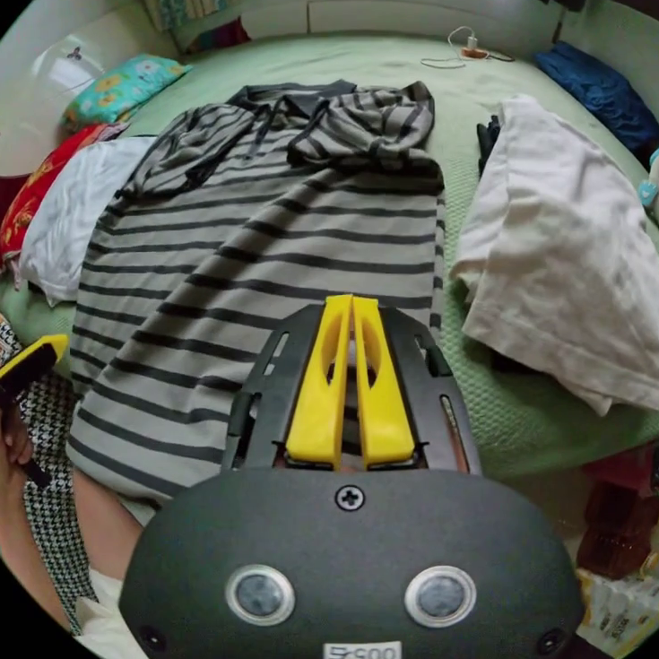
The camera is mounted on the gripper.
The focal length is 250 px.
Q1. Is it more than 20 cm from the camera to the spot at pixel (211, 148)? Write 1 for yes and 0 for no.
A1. 1

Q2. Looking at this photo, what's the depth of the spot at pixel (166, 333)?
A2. Approximately 26.1 cm.

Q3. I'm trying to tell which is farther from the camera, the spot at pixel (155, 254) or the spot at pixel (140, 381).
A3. The spot at pixel (155, 254).

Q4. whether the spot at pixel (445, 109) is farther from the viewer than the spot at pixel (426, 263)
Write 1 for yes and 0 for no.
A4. 1

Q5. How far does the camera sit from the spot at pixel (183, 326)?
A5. Approximately 26.7 cm.

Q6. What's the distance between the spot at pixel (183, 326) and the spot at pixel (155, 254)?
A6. Approximately 15.6 cm.

